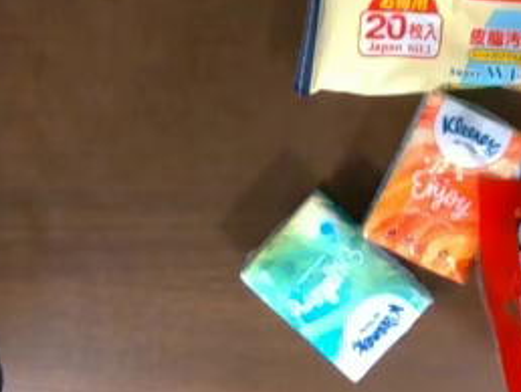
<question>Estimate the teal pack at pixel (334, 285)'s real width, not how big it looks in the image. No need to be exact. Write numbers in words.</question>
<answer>five centimetres</answer>
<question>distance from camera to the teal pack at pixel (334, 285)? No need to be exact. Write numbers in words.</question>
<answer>thirty centimetres</answer>
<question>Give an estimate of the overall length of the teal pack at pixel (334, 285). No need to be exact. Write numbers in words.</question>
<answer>seven centimetres</answer>
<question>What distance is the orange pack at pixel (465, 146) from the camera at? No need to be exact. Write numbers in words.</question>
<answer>thirty centimetres</answer>
